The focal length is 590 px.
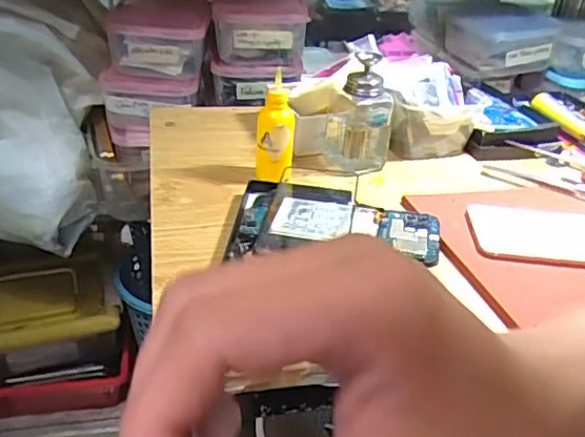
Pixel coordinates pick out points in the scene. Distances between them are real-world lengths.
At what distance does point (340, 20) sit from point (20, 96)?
65.1 centimetres

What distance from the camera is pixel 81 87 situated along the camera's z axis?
2.713ft

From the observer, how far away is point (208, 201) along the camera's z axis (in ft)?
1.826

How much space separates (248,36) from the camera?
798mm

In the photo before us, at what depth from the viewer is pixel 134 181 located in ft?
2.725

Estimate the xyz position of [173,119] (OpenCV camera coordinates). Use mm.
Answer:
(-145, -121, 715)

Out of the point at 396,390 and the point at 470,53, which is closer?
the point at 396,390

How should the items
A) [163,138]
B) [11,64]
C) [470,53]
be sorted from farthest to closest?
[470,53] > [11,64] > [163,138]

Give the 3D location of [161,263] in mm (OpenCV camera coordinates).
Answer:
(-103, 35, 462)

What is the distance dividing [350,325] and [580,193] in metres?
0.523

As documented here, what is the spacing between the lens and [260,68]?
0.828m

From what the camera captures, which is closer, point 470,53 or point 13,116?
point 13,116

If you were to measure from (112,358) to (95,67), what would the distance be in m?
0.514

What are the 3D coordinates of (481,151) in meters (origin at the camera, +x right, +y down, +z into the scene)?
(0.213, -0.075, 0.663)

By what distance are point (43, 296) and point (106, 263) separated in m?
0.160

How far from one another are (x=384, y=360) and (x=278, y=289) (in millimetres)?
32

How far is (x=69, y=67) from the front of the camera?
0.812 metres

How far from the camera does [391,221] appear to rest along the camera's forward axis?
0.493 meters

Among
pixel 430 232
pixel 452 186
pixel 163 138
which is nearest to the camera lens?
pixel 430 232

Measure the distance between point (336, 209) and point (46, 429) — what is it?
79.1 cm

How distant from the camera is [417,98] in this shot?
0.649 metres

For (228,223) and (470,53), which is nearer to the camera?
(228,223)

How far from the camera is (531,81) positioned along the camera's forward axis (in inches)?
36.14
